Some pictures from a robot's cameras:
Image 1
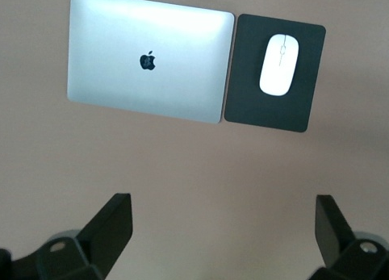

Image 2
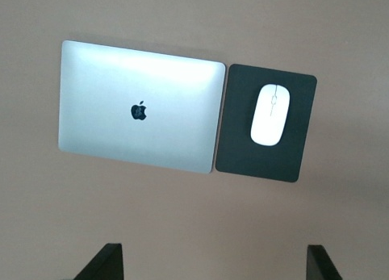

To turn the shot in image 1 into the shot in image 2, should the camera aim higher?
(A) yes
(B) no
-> (A)
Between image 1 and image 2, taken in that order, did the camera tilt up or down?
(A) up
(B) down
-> (A)
